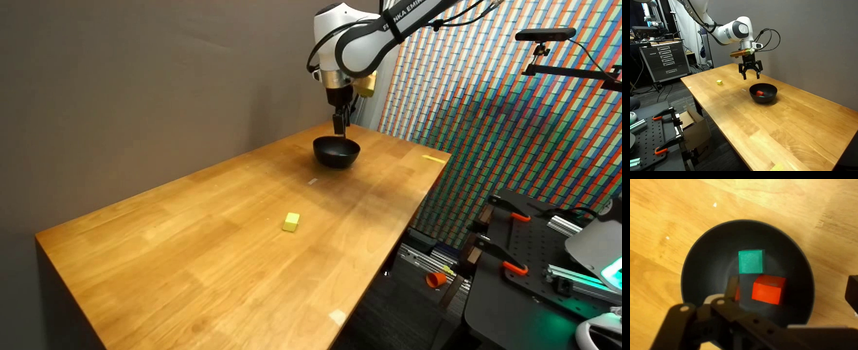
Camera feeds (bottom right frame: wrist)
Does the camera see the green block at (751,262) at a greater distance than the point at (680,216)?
No
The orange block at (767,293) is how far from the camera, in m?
0.254 metres
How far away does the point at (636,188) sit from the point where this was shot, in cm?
35.7 centimetres
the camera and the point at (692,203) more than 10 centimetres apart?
Yes
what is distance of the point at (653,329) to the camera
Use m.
0.375 metres
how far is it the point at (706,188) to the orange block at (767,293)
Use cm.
19.0 centimetres
